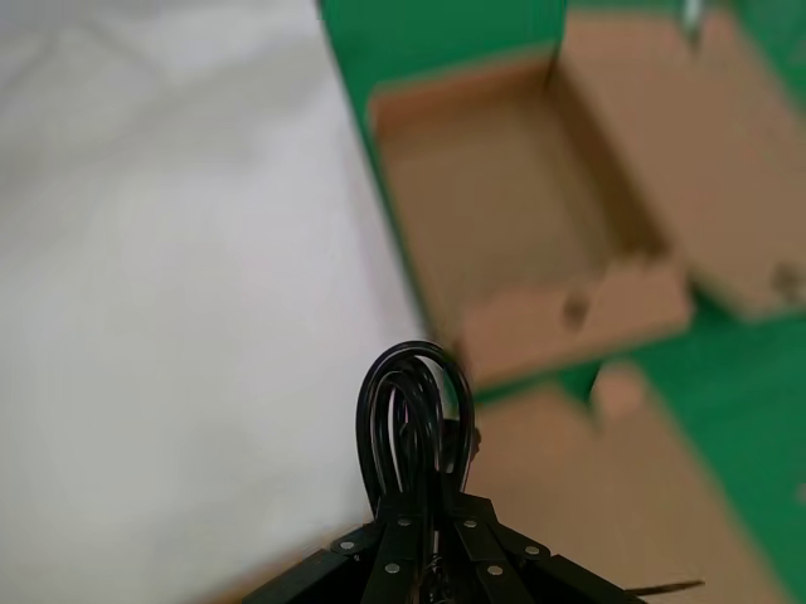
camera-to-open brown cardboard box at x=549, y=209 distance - 44 centimetres.
